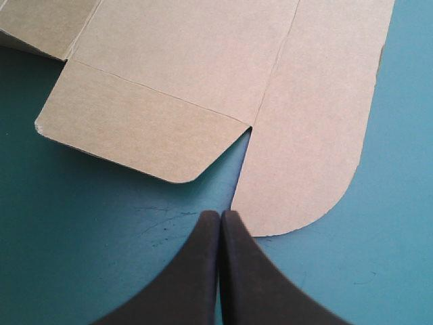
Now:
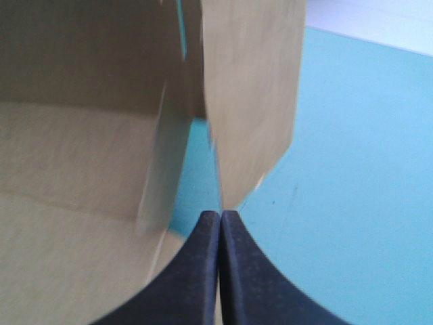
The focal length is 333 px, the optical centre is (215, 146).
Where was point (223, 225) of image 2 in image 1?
on the gripper
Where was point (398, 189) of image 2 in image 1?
out of view
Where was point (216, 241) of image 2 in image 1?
on the gripper
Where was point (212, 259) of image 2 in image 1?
on the gripper
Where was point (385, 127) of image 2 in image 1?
out of view
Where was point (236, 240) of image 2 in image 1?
on the gripper
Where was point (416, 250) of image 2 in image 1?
out of view
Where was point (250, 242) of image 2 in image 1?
on the gripper
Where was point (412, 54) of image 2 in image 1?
out of view
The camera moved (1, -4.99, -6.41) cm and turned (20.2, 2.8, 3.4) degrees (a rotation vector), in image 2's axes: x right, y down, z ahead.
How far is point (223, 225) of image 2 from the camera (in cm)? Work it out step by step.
In image 1: it moves with the camera, so can't triangulate
Estimated depth: about 10.4 cm
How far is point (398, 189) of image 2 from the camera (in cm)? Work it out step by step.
In image 1: out of view, so can't triangulate
Estimated depth: about 43.7 cm
